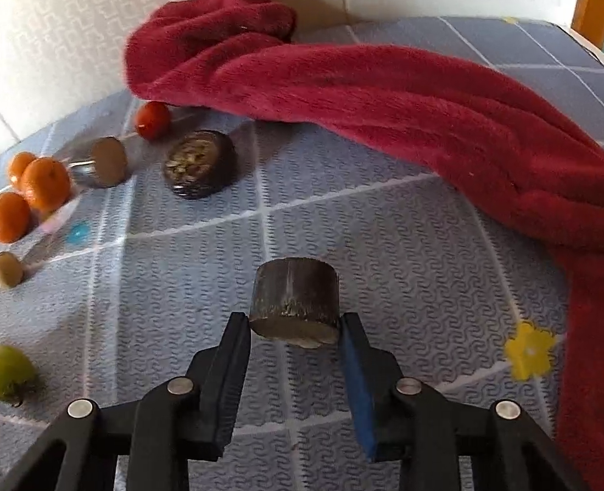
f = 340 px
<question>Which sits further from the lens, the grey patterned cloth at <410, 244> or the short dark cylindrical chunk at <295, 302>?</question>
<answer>The grey patterned cloth is the farther one.</answer>
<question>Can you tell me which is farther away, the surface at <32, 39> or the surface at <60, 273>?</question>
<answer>My answer is the surface at <32, 39>.</answer>
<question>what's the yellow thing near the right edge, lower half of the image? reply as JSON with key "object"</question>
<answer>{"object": "yellow flower-shaped piece"}</answer>
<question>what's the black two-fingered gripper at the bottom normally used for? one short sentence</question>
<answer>It's used for grasping and picking up objects.</answer>
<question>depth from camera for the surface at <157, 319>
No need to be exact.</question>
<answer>I'd say 15 cm.</answer>
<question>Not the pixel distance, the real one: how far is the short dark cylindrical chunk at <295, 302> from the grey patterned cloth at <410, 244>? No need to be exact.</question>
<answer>Around 7 cm.</answer>
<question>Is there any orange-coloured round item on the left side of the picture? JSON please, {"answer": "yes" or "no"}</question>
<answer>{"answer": "yes"}</answer>
